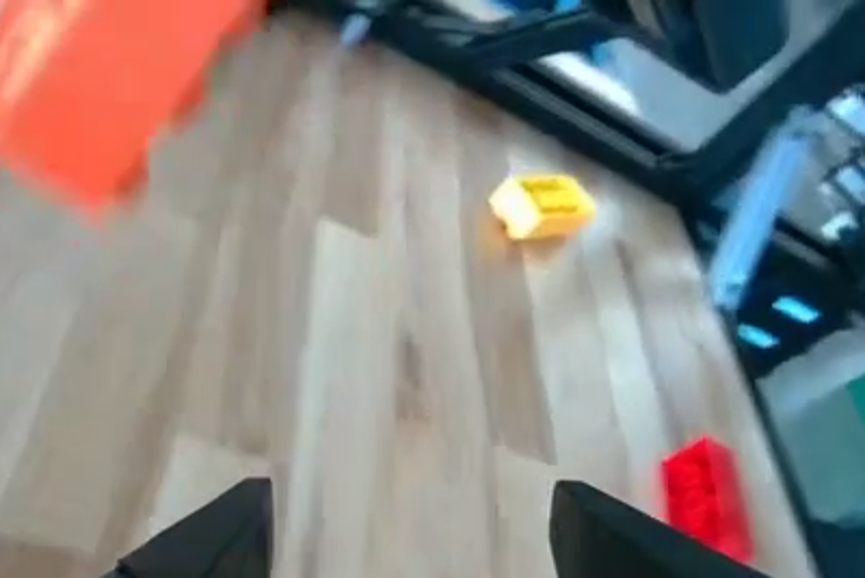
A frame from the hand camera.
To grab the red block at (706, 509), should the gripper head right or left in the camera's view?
right

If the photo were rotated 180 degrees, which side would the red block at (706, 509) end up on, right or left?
left

